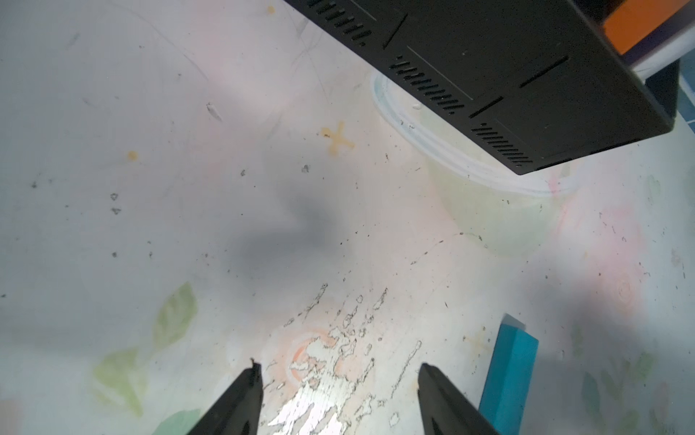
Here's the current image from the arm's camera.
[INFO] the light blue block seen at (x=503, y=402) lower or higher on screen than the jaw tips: lower
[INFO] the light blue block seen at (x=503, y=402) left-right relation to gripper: right
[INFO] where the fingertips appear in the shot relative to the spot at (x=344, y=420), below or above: above
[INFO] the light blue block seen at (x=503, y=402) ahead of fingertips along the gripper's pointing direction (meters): 0.05
